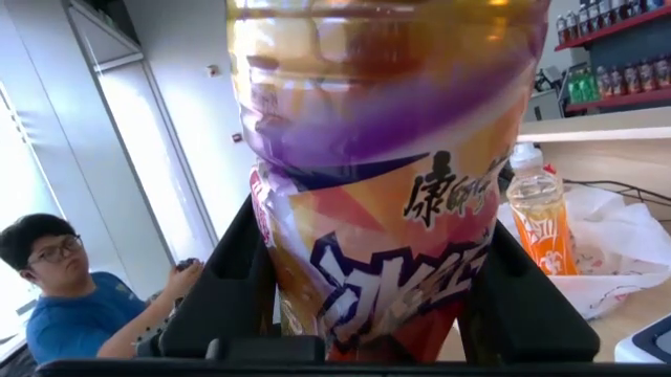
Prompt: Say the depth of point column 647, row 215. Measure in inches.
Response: 18.0 in

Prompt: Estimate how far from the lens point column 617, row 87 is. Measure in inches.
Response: 78.1 in

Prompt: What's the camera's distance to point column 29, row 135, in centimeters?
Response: 203.7 cm

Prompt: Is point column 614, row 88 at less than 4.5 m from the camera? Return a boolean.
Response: true

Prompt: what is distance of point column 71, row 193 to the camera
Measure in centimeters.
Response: 210.9 cm

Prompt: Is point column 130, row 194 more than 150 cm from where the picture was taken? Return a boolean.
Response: true

